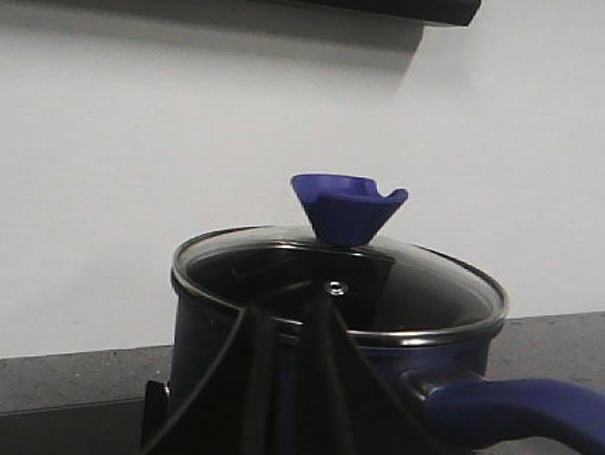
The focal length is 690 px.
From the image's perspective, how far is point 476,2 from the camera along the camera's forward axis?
22.93 inches

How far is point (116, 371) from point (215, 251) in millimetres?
240

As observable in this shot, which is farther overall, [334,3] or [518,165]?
[518,165]

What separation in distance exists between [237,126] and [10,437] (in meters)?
0.29

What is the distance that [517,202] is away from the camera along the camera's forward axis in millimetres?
754

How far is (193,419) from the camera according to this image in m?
0.08

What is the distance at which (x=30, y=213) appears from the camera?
542 millimetres

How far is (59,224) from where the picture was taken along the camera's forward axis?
0.55 metres

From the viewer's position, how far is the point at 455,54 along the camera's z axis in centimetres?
67.1

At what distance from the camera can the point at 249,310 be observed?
109 millimetres

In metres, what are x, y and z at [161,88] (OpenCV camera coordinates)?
(-0.116, -0.114, 0.557)

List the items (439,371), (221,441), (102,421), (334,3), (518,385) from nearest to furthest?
(221,441)
(518,385)
(439,371)
(102,421)
(334,3)

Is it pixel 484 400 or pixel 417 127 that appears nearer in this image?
pixel 484 400

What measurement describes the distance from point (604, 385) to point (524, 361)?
0.229 ft

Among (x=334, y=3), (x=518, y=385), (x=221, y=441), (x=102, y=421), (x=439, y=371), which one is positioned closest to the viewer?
(x=221, y=441)

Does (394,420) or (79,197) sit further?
(79,197)

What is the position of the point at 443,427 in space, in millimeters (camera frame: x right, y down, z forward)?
(55, 77, 282)

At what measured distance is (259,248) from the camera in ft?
1.22

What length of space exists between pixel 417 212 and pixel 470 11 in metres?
0.21

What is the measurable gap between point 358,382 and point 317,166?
554 millimetres

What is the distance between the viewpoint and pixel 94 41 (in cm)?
52.6

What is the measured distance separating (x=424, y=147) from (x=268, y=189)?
16.9cm

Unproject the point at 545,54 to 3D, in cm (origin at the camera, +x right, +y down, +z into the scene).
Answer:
(25.4, -18.1, 72.0)
